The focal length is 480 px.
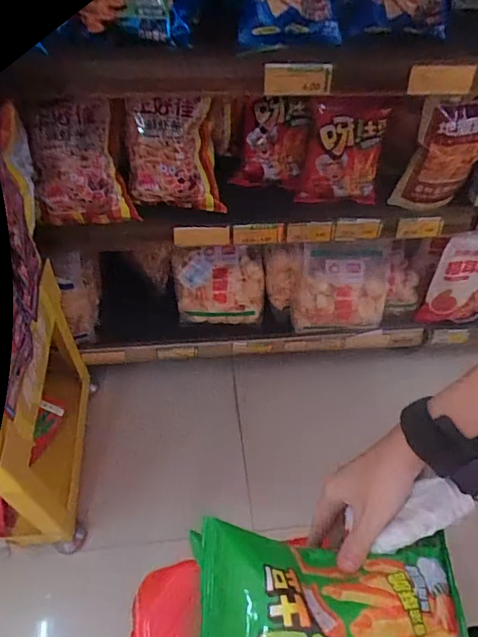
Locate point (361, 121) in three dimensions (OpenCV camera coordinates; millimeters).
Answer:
(189, -303, 743)

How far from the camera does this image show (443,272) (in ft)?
3.133

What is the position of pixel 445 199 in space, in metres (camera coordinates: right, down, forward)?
(0.360, -0.208, 0.842)

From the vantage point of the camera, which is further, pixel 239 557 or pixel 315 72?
pixel 315 72

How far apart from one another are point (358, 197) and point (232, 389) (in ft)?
1.609

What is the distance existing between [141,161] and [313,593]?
2.104 ft

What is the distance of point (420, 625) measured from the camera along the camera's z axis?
31.5cm

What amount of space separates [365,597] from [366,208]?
664mm

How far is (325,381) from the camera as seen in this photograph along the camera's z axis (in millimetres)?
1090

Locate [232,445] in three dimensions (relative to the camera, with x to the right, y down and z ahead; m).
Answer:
(-0.014, 0.274, 1.040)

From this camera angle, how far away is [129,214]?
778 millimetres

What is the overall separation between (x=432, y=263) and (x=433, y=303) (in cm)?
8.9

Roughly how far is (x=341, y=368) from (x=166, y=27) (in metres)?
0.765

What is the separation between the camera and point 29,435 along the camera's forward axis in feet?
2.133

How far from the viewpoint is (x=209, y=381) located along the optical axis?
1081 mm

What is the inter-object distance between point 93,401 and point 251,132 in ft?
2.053

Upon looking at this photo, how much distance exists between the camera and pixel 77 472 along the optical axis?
908 mm

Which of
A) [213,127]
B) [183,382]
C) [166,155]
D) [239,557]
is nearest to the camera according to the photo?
[239,557]

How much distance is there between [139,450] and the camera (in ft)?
3.308

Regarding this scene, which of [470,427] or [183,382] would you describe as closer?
[470,427]

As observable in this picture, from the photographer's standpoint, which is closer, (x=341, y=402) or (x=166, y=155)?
(x=166, y=155)

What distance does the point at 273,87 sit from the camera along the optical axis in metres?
0.625

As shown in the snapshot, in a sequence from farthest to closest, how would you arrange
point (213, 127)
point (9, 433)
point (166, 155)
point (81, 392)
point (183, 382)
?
point (183, 382), point (81, 392), point (213, 127), point (166, 155), point (9, 433)
